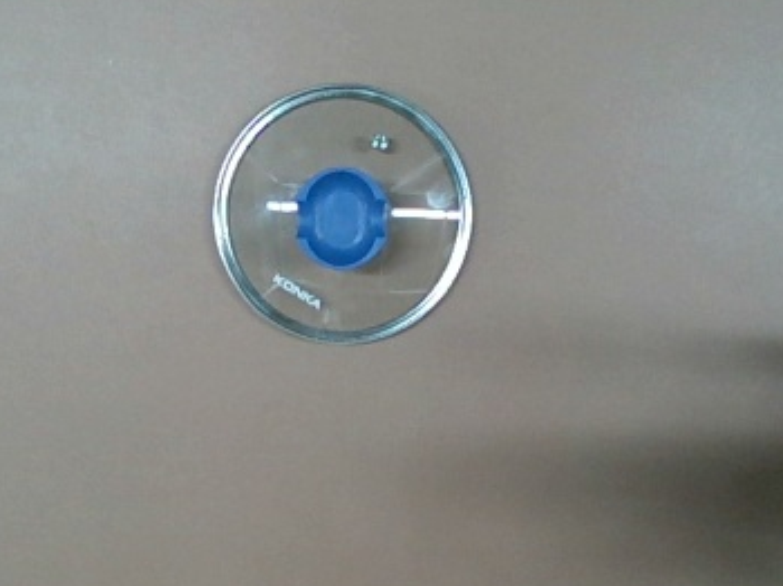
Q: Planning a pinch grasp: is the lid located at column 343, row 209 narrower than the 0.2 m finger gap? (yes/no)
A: yes
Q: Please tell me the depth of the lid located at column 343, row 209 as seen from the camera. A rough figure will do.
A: 21 in
